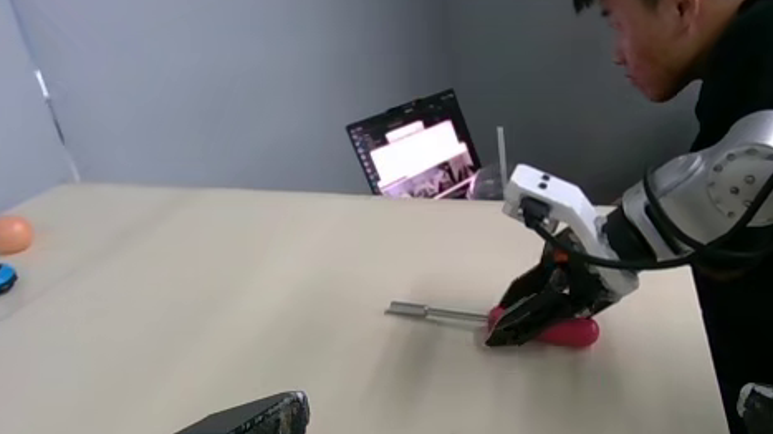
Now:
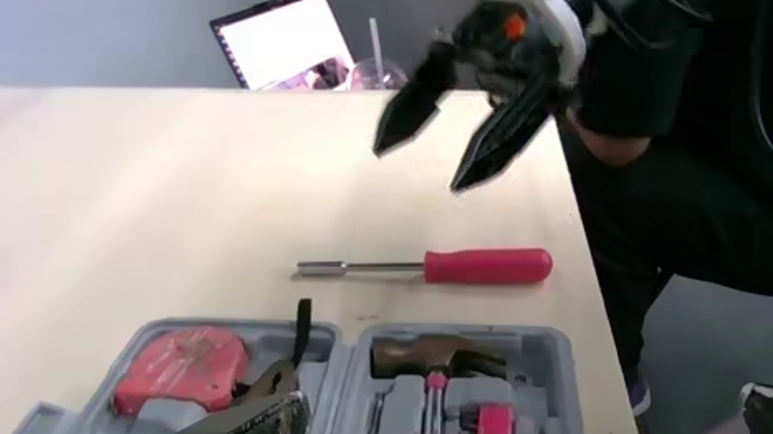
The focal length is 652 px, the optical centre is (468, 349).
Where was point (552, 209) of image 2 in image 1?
[683, 358]
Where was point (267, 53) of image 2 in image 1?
[397, 155]
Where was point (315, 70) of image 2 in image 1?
[441, 167]
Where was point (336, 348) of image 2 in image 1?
out of view
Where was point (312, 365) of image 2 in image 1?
out of view
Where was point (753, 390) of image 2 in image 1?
on the gripper
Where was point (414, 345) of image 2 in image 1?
out of view
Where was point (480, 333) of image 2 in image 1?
out of view
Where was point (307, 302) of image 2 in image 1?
out of view
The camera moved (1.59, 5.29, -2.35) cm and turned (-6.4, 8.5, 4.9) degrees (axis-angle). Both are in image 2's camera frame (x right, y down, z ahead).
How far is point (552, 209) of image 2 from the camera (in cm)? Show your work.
Same point in image 1: (683, 358)
Lens distortion: small
Corrected for the turn = (683, 358) rotated by (6.4, -8.5, -4.9) degrees = (578, 272)
Disparity in y = 272 - 209 = 63 px
Pixels from centre = 272 - 349 = -77 px
Depth = (focal length * move down - pixels from centre * move ahead) / disparity = (652 * 5.29 - (-77) * (-2.35)) / 63 = (3449.08 - 180.95) / 63 = 3268.13 / 63 = 51.9 cm
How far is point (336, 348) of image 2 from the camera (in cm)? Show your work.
Same point in image 1: out of view, so can't triangulate
Estimated depth: about 35.1 cm
